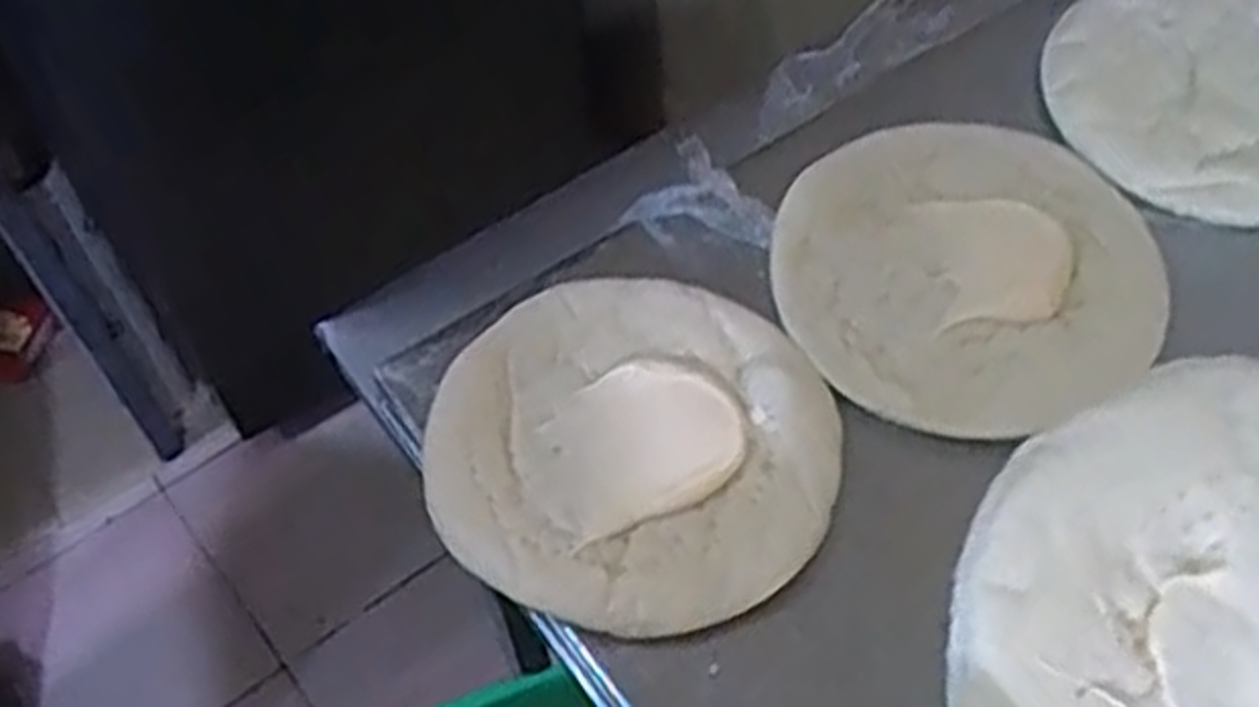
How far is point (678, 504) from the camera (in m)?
0.62
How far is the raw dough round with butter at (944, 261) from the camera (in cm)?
68.4
